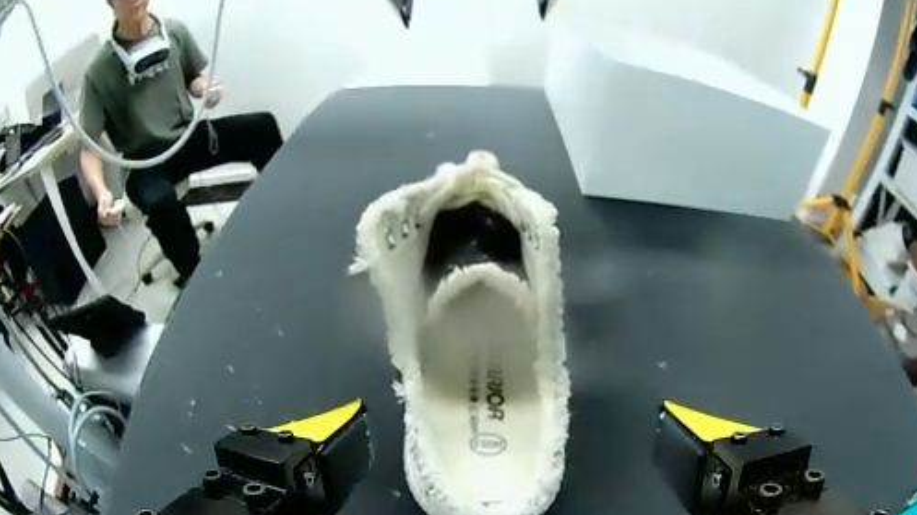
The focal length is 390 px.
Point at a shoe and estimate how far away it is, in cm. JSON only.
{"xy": [473, 353], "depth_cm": 19.7}
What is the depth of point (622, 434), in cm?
20.3
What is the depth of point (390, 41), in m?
1.25
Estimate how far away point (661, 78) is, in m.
0.30
